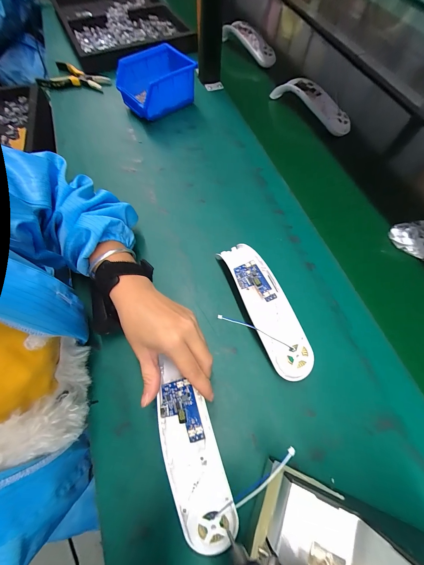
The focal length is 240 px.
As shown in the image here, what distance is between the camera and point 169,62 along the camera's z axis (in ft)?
1.55

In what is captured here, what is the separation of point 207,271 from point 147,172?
0.23m

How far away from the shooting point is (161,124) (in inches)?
19.21

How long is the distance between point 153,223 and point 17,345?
264mm

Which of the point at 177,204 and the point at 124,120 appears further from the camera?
the point at 124,120

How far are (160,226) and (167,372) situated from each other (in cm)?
24.2

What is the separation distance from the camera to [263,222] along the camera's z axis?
0.40 m

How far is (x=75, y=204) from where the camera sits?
27.6 centimetres

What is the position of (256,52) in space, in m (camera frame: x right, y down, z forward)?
(0.107, -0.560, 0.573)

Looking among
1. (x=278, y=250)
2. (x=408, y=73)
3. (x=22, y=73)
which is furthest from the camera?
(x=408, y=73)

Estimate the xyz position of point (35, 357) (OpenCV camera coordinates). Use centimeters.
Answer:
(-15.6, 6.6, 20.8)

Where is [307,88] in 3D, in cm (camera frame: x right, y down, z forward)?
(20.4, -41.6, 50.4)

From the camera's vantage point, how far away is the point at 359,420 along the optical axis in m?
0.28

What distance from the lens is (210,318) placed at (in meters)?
0.32

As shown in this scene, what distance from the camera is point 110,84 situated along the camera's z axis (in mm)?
526

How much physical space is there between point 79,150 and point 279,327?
0.50m

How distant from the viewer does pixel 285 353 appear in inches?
10.96

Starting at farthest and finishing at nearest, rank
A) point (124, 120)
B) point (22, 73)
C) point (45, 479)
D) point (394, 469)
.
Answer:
1. point (22, 73)
2. point (124, 120)
3. point (394, 469)
4. point (45, 479)

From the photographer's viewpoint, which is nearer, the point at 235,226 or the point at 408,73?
the point at 235,226

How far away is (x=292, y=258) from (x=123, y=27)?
0.74 metres

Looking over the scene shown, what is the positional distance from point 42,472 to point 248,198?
0.43 meters

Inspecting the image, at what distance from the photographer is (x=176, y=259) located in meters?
0.38

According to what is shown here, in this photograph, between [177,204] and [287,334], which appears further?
[177,204]
